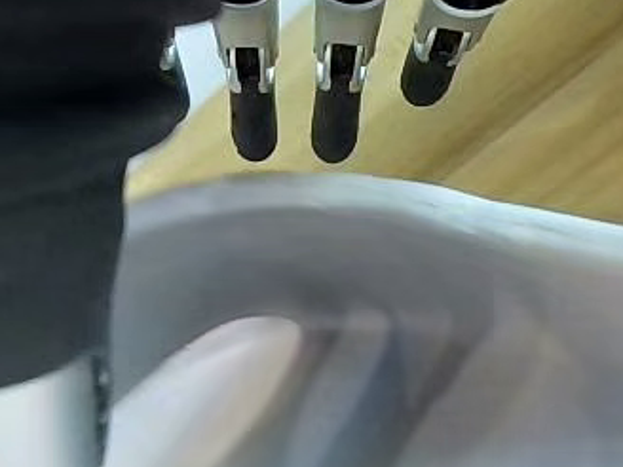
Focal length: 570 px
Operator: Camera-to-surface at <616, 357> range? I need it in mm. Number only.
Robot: 127
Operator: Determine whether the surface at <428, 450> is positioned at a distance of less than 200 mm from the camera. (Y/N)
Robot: Y
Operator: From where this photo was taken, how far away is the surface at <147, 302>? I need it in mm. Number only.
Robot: 153
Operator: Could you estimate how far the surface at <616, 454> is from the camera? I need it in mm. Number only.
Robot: 126
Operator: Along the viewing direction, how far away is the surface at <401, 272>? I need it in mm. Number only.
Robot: 145
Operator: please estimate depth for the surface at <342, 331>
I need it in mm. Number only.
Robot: 160
